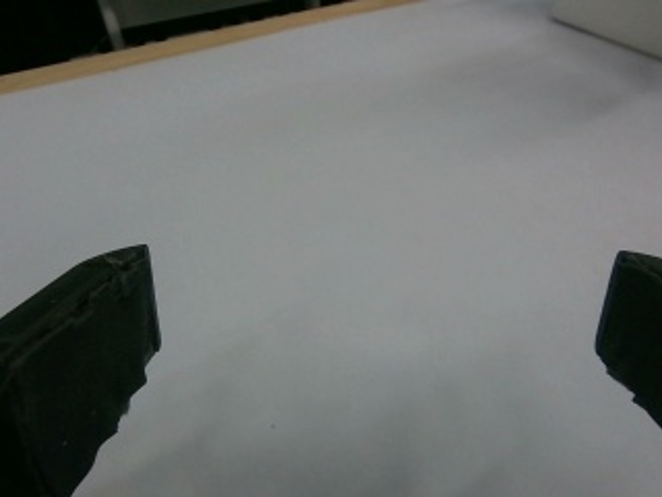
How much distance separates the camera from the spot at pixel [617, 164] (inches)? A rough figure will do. 10 in
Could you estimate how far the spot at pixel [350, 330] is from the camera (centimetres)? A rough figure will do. 18 cm
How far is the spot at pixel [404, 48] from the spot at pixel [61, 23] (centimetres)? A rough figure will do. 150 cm
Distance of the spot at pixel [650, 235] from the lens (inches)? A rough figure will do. 9 in
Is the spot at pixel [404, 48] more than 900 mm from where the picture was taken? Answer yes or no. no
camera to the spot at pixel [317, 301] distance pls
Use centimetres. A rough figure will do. 19 cm
